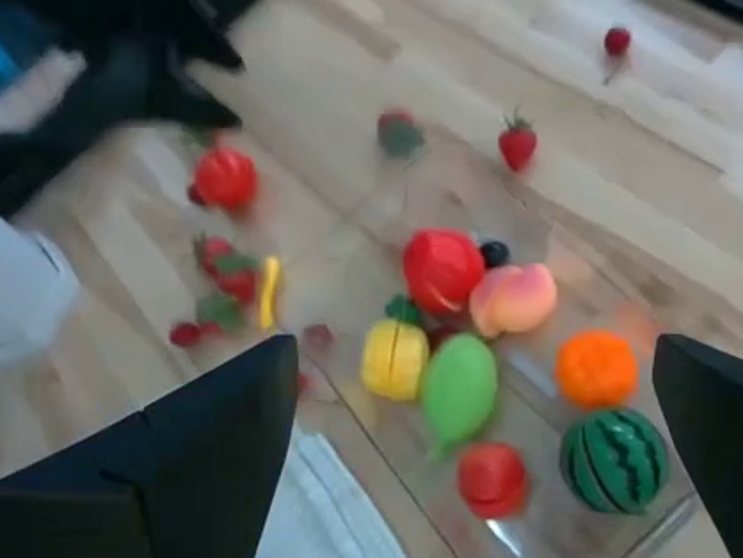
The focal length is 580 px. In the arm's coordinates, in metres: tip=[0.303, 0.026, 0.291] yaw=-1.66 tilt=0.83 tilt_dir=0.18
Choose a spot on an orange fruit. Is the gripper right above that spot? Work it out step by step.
Orange fruit: at (596, 366)
Going straight down, the gripper lands at: (579, 473)
Offset right in the picture: about 0.015 m
Offset up in the picture: about 0.064 m
Picture right, in the arm's axes = (cos(yaw), sin(yaw)) = (cos(-1.66), sin(-1.66)) = (-0.089, -0.996)
Picture up, in the arm's axes = (-sin(yaw), cos(yaw)) = (0.996, -0.089)
Move = offset right * picture right + offset up * picture up = 0.015 * (-0.089, -0.996) + 0.064 * (0.996, -0.089) = (0.062, -0.021) m
Goal = tip + move = (0.303, 0.026) + (0.062, -0.021) = (0.365, 0.005) m
Length of the move = sqrt(0.062^2 + (-0.021)^2) = 0.065 m
Lined up (within 0.02 m)? 0.065 >= 0.02, so no
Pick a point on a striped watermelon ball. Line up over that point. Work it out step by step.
Striped watermelon ball: at (612, 450)
Going straight down, the gripper lands at: (579, 473)
Offset right in the picture: about 0.019 m
Offset up in the picture: about 0.011 m
Picture right, in the arm's axes = (cos(yaw), sin(yaw)) = (cos(-1.66), sin(-1.66)) = (-0.089, -0.996)
Picture up, in the arm's axes = (-sin(yaw), cos(yaw)) = (0.996, -0.089)
Move = offset right * picture right + offset up * picture up = 0.019 * (-0.089, -0.996) + 0.011 * (0.996, -0.089) = (0.009, -0.020) m
Goal = tip + move = (0.303, 0.026) + (0.009, -0.020) = (0.312, 0.006) m
Length of the move = sqrt(0.009^2 + (-0.020)^2) = 0.022 m
Lined up already (within 0.02 m)? 0.022 >= 0.02, so no
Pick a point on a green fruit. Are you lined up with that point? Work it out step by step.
Green fruit: at (459, 397)
Going straight down, the gripper lands at: (579, 473)
Offset right in the picture: about -0.072 m
Offset up in the picture: about 0.049 m
Picture right, in the arm's axes = (cos(yaw), sin(yaw)) = (cos(-1.66), sin(-1.66)) = (-0.089, -0.996)
Picture up, in the arm's axes = (-sin(yaw), cos(yaw)) = (0.996, -0.089)
Move = offset right * picture right + offset up * picture up = -0.072 * (-0.089, -0.996) + 0.049 * (0.996, -0.089) = (0.055, 0.067) m
Goal = tip + move = (0.303, 0.026) + (0.055, 0.067) = (0.358, 0.093) m
Length of the move = sqrt(0.055^2 + 0.067^2) = 0.087 m
Lined up (within 0.02 m)? 0.087 >= 0.02, so no
